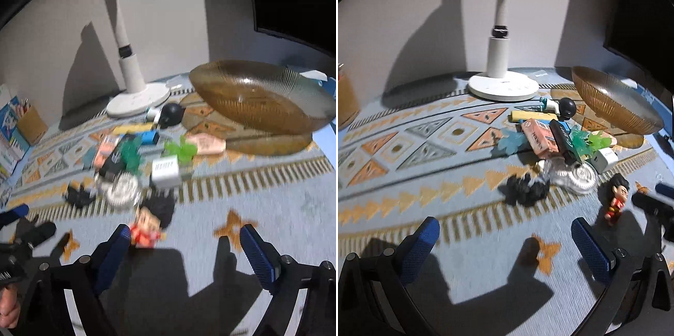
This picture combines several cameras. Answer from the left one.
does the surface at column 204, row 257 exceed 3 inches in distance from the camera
Yep
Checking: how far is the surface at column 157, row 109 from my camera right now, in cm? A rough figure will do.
Approx. 26 centimetres
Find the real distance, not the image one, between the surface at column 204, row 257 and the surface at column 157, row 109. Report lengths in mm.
Approx. 233 millimetres
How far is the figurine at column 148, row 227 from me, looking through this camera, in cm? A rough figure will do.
Approx. 13 centimetres
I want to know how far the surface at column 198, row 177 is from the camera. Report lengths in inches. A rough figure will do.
Approx. 7 inches
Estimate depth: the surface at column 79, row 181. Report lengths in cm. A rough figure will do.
Approx. 23 centimetres
